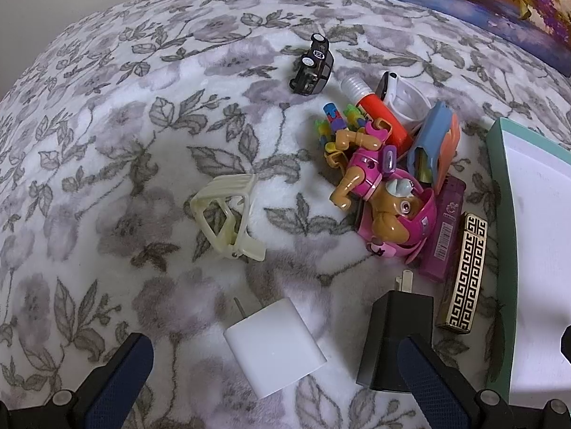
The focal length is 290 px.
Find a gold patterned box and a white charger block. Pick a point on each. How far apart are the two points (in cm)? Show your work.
Gold patterned box: pixel (459, 302), depth ≈ 14.8 cm
White charger block: pixel (276, 351), depth ≈ 14.2 cm
Gap in the image plane ≈ 11.4 cm
Depth gap = 14.8 - 14.2 = 0.6 cm
Straight-line distance = √(gap in the image plane² + depth gap²) = √(11.4² + 0.6²) = 11.4 cm
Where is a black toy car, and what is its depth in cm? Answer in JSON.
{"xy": [315, 65], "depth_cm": 20.0}
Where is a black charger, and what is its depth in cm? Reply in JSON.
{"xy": [402, 312], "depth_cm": 13.1}
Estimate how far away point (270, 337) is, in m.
0.145
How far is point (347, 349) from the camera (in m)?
0.163
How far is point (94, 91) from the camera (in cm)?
27.2
